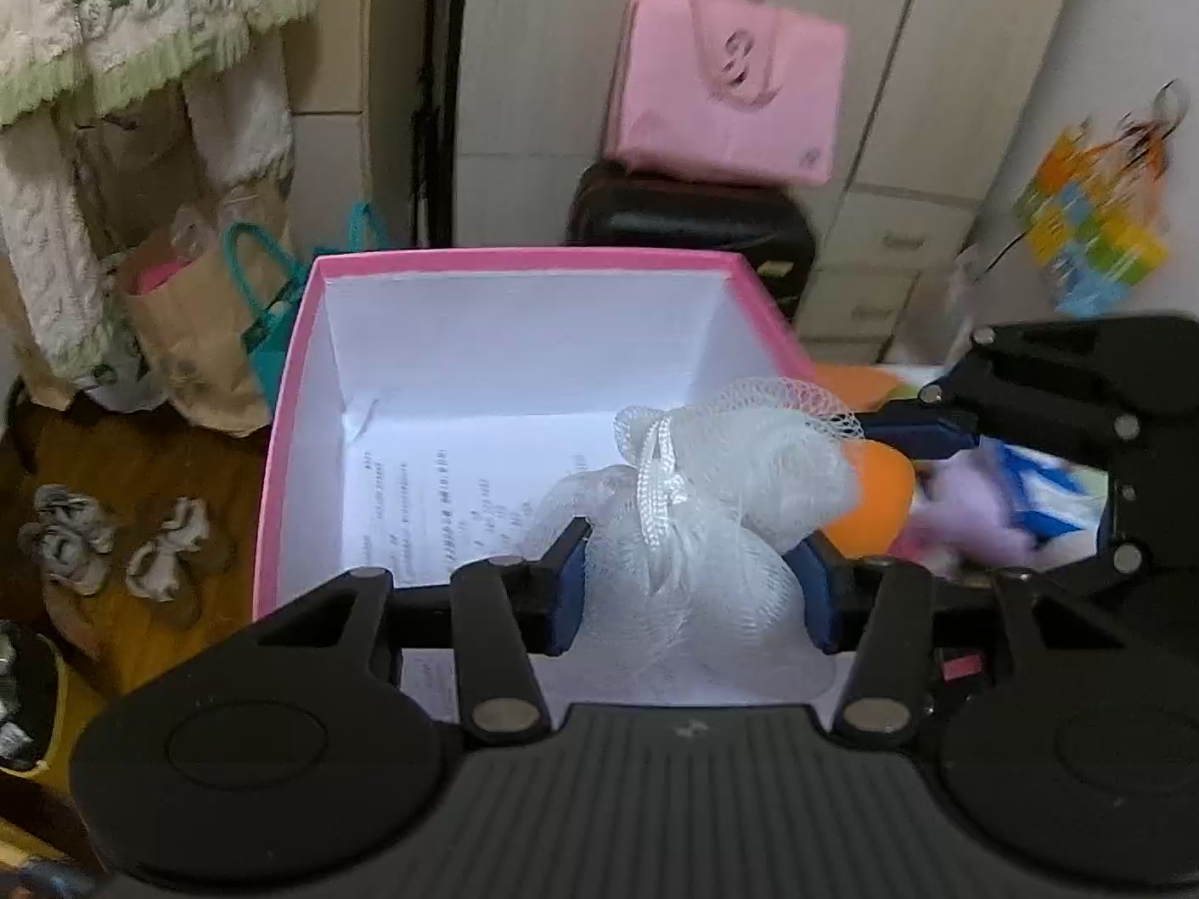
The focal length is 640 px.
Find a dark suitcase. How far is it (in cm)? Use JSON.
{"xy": [689, 217], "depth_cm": 85.5}
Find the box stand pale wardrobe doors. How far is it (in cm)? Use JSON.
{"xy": [595, 30], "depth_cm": 82.1}
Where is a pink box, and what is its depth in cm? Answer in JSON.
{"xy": [289, 404], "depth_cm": 19.8}
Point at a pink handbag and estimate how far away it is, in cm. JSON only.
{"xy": [731, 90], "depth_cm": 81.8}
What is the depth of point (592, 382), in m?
0.34
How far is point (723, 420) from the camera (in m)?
0.13
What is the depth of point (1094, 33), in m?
0.86
